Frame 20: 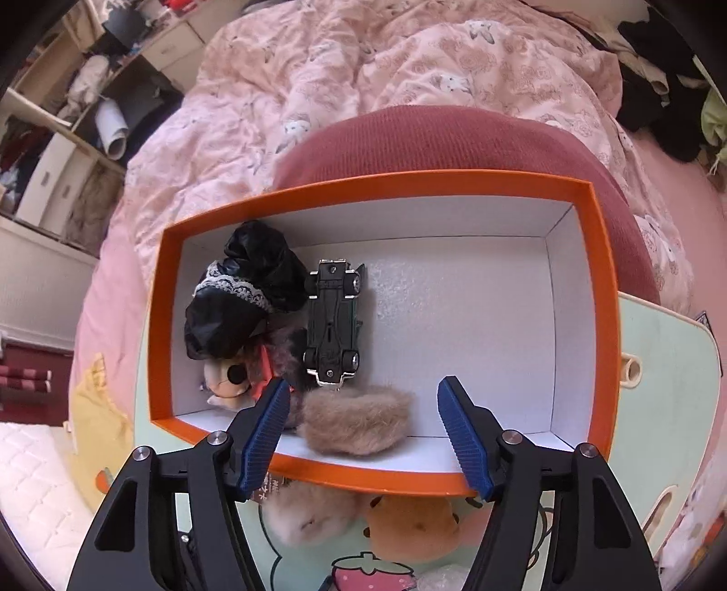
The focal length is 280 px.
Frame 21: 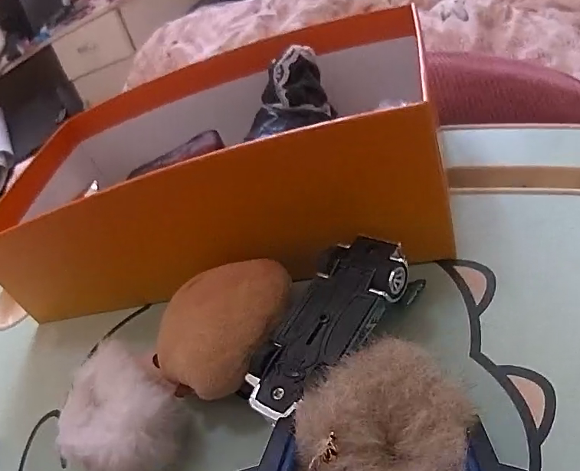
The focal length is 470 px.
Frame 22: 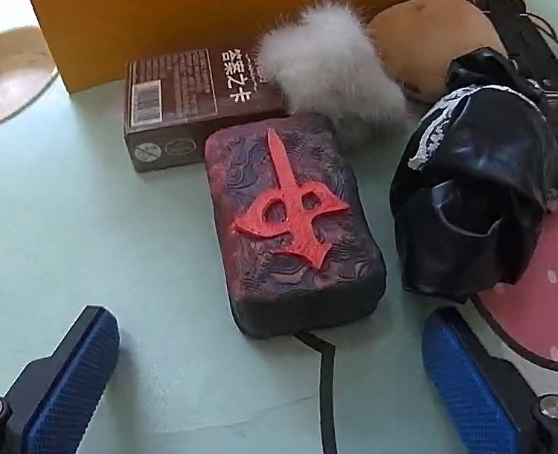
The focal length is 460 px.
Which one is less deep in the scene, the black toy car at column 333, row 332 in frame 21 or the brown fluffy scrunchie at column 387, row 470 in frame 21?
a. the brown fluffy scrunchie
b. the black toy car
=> a
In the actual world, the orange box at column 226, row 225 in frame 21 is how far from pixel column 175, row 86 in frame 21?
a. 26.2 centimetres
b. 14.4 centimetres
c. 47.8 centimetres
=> b
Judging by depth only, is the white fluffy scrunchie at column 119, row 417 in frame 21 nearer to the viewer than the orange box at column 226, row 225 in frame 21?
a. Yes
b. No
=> a
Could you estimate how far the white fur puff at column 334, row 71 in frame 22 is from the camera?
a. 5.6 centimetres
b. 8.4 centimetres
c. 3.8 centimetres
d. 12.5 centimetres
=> d
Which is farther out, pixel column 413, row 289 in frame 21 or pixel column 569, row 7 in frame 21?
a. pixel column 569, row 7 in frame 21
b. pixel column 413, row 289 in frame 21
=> a
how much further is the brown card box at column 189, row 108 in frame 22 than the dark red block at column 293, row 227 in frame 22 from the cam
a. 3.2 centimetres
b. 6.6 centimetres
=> a
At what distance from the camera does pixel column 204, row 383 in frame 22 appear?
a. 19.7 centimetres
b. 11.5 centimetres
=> b
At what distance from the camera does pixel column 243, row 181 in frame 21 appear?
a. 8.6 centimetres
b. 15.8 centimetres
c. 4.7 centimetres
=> b
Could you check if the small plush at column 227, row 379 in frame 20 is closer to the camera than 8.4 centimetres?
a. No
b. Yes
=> a
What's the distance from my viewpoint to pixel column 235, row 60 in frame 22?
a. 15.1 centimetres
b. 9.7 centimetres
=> a
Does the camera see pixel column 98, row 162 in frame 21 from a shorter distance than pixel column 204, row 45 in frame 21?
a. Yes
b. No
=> a
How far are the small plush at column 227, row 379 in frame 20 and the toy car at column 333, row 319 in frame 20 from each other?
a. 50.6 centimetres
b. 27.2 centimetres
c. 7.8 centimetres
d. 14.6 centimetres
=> c
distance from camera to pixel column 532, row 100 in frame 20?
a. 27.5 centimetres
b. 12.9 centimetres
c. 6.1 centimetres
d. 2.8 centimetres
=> a
